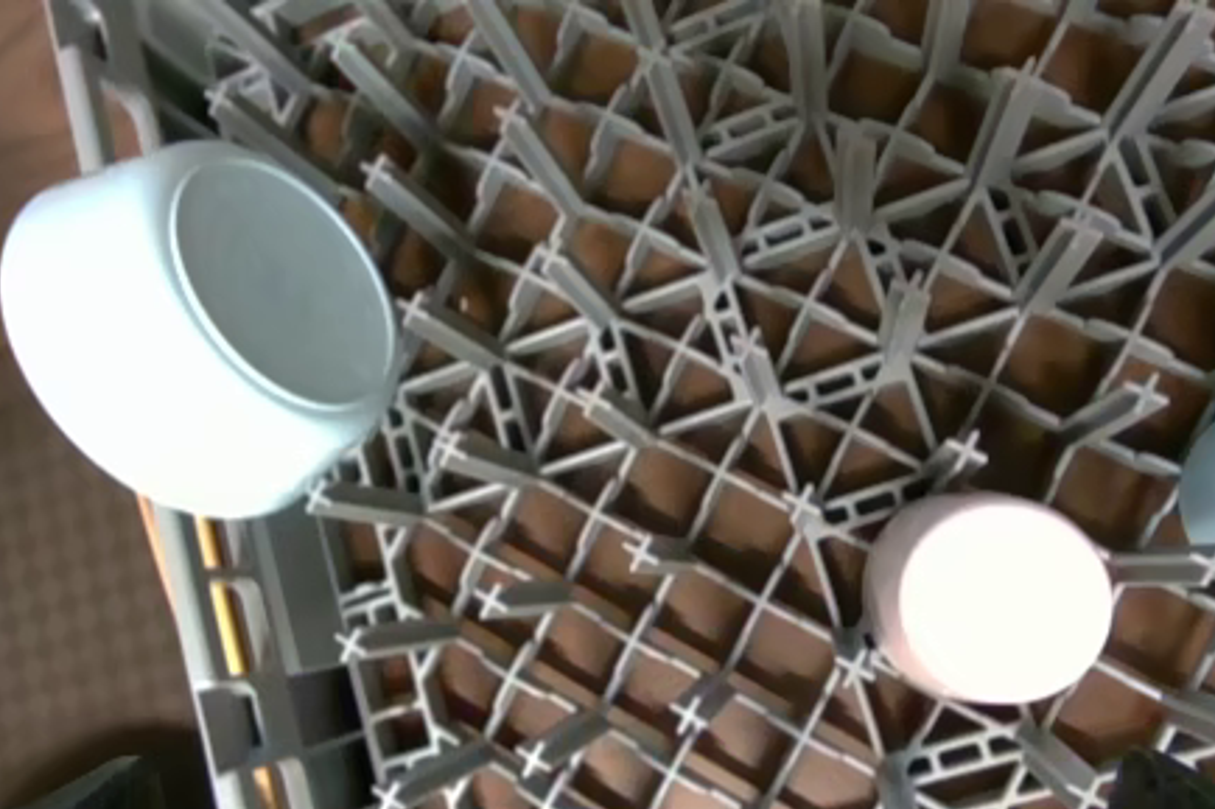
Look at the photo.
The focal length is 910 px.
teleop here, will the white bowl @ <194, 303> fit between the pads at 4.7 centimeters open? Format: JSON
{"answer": false}
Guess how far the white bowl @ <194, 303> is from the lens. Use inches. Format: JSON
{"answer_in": 9.5}
